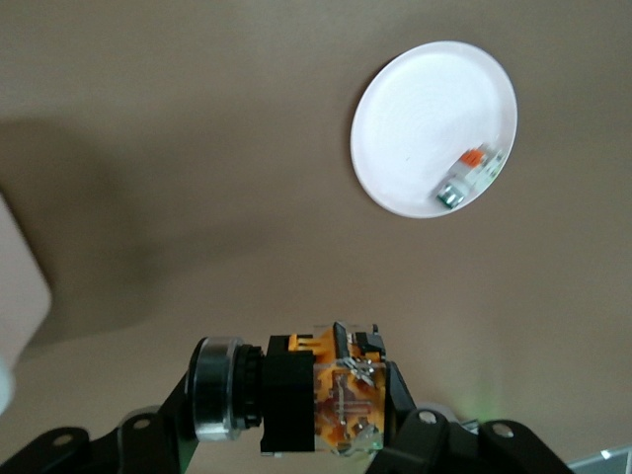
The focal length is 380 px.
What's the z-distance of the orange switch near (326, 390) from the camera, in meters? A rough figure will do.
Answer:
Approximately 0.13 m.
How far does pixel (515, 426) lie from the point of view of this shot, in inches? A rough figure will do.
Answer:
4 in, roughly.
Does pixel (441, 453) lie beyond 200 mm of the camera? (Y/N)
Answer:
N.
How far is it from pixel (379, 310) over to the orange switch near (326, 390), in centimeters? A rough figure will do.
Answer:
It's about 40 cm.
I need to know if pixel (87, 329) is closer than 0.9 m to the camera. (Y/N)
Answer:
Y.
